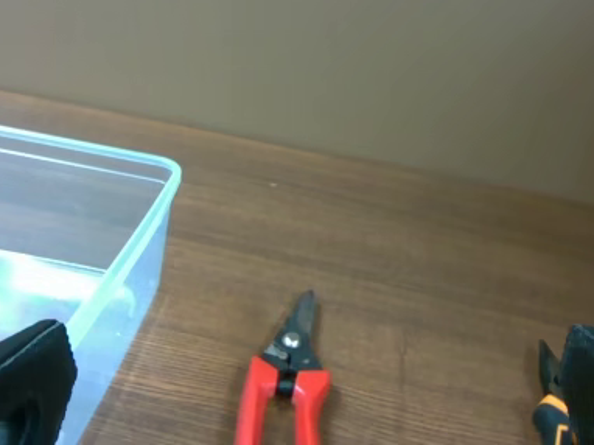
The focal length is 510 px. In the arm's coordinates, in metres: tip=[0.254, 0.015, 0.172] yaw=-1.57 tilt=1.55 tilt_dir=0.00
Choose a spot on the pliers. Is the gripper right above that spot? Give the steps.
Pliers: at (286, 374)
Spot straight below the gripper: below the picture
Gap right in the picture ≈ 0.012 m
Gap up in the picture ≈ 0.151 m
Picture right, in the arm's axes = (cos(yaw), sin(yaw)) = (cos(-1.57), sin(-1.57)) = (0.001, -1.000)
Picture up, in the arm's axes = (-sin(yaw), cos(yaw)) = (1.000, 0.001)
Move = gap right × picture right + gap up × picture up = 0.012 × (0.001, -1.000) + 0.151 × (1.000, 0.001) = (0.151, -0.012) m
Target = tip + move = (0.254, 0.015) + (0.151, -0.012) = (0.405, 0.003) m
Distance to move = √(0.151² + (-0.012)²) = 0.151 m
Lined up (within 0.02 m)? 0.151 ≥ 0.02, so no
